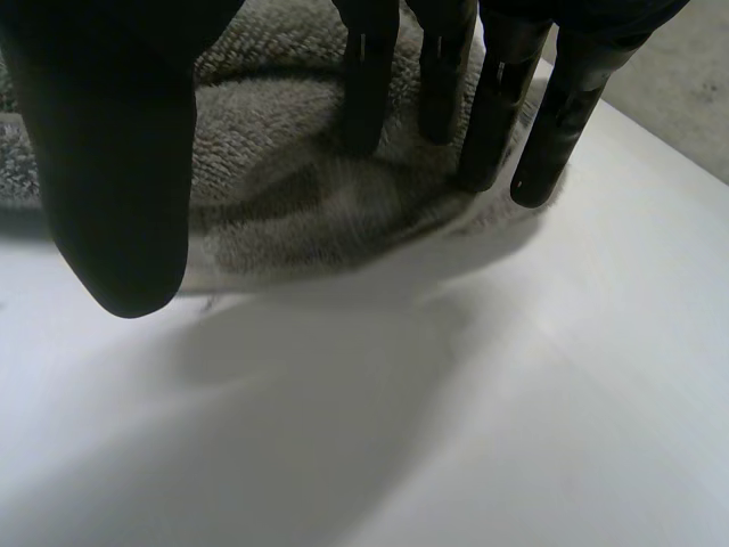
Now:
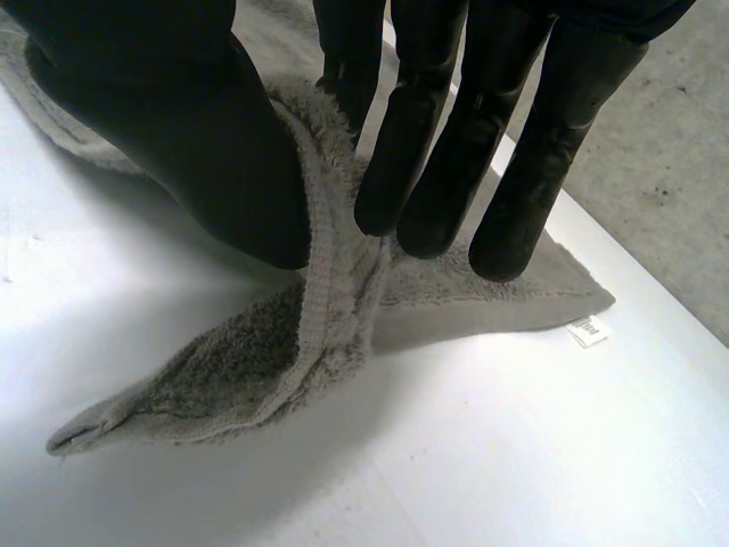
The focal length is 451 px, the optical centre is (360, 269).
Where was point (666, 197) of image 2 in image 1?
[716, 93]
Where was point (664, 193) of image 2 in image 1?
[713, 88]
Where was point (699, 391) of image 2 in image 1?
out of view
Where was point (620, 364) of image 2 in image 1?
[679, 244]
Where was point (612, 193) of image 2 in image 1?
[659, 99]
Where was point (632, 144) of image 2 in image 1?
[675, 46]
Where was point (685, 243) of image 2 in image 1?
out of view
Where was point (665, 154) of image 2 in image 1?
[711, 49]
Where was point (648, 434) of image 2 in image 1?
[710, 297]
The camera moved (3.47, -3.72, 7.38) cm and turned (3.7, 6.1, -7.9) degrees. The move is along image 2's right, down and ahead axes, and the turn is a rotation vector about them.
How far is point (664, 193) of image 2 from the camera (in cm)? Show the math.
Match in image 1: (713, 88)
Lens distortion: small
Without the rotation = (713, 88) rotated by (-3.7, -6.1, 7.9) degrees = (653, 175)
Parallax in y = 175 − 193 = -18 px
Pixels from centre = 175 − 269 = -94 px
Depth = (focal length × move down − pixels from centre × move ahead) / parallax = (451 × (-3.72) − (-94) × 7.38) / (-18) = (-1677.72 − (-693.72)) / (-18) = -984 / (-18) = 54.7 cm
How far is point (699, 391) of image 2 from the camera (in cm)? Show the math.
Match in image 1: out of view, so can't triangulate
Depth ≈ 41.7 cm
